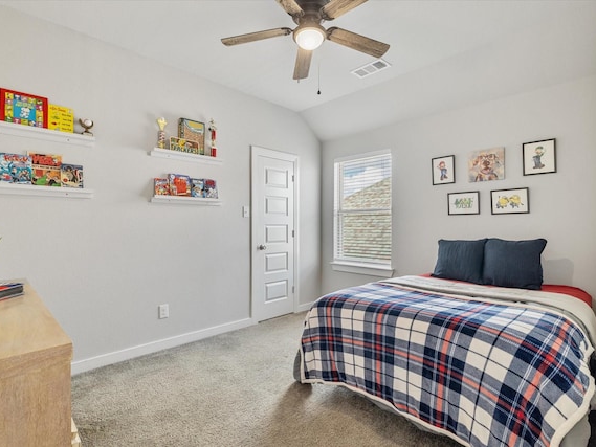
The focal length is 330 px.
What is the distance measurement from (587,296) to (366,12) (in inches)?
103

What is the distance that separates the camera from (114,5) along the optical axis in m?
2.25

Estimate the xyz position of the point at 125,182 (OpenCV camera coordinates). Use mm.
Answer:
(-1471, -348, 2800)

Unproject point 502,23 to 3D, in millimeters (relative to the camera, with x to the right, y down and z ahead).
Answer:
(1465, -1439, 2444)

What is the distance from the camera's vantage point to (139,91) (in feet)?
9.47

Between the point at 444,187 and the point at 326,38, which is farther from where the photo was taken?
the point at 444,187

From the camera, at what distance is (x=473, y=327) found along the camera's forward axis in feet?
5.45

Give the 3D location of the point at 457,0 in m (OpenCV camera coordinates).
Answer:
(1.03, -1.44, 2.19)

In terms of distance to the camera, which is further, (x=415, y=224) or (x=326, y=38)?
(x=415, y=224)

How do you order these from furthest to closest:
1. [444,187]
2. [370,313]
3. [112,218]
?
[444,187], [112,218], [370,313]

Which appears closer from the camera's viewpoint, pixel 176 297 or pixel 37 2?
pixel 37 2

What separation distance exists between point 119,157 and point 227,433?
2245 millimetres

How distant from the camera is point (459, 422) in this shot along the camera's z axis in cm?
160

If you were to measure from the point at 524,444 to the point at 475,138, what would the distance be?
8.97 ft

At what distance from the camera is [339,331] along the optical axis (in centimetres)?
214

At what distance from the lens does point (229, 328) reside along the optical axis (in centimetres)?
352

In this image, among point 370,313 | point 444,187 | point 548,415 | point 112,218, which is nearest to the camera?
point 548,415

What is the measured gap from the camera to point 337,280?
4481 millimetres

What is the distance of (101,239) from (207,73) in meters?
1.83

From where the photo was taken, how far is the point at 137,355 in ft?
9.32

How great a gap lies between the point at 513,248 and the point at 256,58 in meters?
2.68

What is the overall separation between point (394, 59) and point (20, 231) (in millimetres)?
3239

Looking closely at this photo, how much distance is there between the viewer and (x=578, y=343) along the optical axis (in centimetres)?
167
